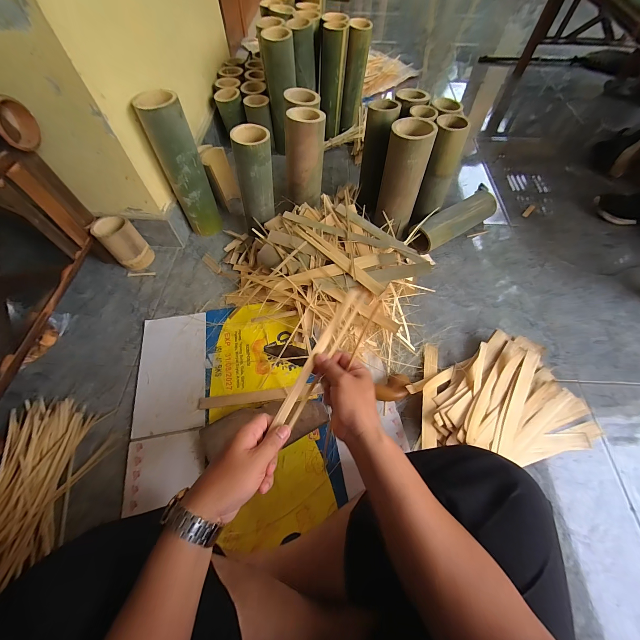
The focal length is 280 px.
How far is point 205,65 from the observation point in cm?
95.4

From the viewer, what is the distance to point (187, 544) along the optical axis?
0.277 m

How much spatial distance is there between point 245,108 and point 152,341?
2.731ft

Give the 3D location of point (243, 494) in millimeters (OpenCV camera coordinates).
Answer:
(-85, 194, 309)

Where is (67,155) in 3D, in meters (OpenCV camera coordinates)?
(-0.536, -0.350, 0.589)

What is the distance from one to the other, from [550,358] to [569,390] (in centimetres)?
7.9

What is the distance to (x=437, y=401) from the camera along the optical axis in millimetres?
574

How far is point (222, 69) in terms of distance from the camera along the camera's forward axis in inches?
40.56

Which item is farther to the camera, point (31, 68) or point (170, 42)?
point (170, 42)

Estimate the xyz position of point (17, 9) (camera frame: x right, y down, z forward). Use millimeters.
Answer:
(-438, -449, 401)

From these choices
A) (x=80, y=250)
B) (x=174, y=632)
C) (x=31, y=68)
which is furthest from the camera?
(x=80, y=250)

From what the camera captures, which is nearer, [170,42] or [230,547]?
[230,547]

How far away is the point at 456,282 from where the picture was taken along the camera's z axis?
0.755 m

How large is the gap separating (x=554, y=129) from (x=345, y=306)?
2.009m

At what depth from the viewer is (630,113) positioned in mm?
1258

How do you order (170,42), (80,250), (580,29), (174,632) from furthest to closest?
(580,29) > (170,42) > (80,250) > (174,632)

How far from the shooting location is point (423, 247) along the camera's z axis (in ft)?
2.593

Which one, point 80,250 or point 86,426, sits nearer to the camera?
point 86,426

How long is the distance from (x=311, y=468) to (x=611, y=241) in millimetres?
1129

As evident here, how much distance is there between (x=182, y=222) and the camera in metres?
0.790

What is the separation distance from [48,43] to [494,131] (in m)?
2.014

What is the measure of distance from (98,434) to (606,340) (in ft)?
3.858

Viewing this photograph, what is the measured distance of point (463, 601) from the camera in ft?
0.842
